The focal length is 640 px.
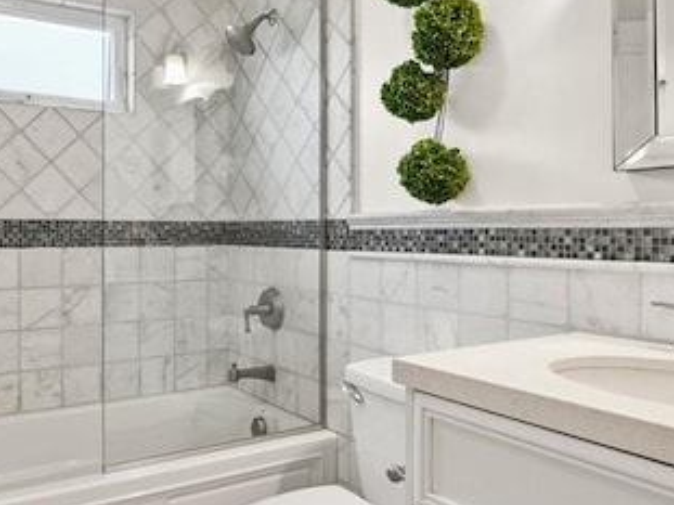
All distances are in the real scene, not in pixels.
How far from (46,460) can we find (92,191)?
1099 millimetres

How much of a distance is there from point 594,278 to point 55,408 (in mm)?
2092

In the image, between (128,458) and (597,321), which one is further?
(128,458)

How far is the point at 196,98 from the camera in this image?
2.15m

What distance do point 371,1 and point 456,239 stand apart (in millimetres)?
922

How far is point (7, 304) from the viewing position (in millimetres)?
2418

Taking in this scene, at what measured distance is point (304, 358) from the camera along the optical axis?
7.81 feet

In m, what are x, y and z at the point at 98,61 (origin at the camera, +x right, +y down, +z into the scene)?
(-1.00, -0.80, 2.53)

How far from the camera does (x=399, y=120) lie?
2.09 metres

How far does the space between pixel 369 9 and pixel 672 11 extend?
1066 mm

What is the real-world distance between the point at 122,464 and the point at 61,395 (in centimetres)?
81

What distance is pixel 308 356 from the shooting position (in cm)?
239

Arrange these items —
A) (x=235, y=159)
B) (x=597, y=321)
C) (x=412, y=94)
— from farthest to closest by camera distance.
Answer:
(x=235, y=159)
(x=412, y=94)
(x=597, y=321)

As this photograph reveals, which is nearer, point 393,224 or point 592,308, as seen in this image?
point 592,308

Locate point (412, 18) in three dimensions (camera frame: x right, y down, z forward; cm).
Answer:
(22, -71, 193)

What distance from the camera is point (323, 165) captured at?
94.4 inches

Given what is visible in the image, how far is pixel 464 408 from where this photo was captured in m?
1.09

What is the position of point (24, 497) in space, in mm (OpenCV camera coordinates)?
(-858, 670, 1685)

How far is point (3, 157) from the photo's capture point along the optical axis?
7.87ft

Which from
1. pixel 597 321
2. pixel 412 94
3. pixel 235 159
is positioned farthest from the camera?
pixel 235 159

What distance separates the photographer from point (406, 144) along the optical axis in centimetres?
209

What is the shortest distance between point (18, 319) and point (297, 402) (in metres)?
1.17

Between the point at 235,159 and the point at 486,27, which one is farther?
the point at 235,159
